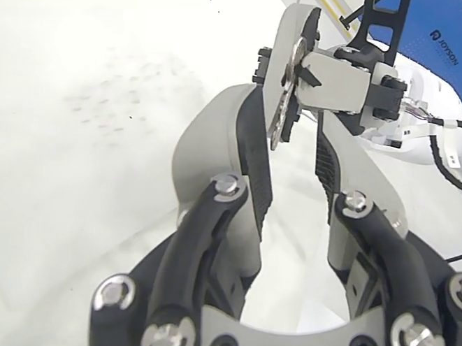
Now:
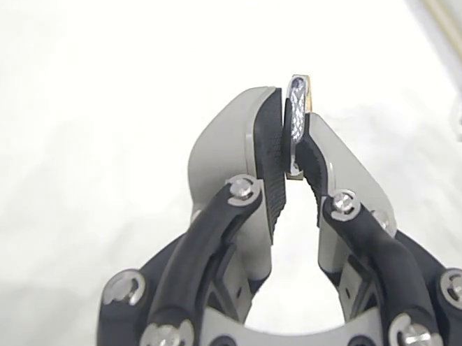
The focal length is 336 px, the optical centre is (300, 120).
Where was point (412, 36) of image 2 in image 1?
out of view
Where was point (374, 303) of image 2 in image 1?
on the gripper
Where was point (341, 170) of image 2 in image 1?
moved
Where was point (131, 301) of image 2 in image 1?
on the gripper
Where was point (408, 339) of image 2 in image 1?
on the gripper
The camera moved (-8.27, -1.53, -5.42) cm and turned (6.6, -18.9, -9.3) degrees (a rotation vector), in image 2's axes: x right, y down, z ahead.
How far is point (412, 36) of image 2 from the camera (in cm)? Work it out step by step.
Match in image 1: out of view, so can't triangulate
Estimated depth ≈ 66.3 cm
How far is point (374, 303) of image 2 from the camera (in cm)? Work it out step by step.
Match in image 1: it moves with the camera, so can't triangulate
Estimated depth ≈ 7.4 cm
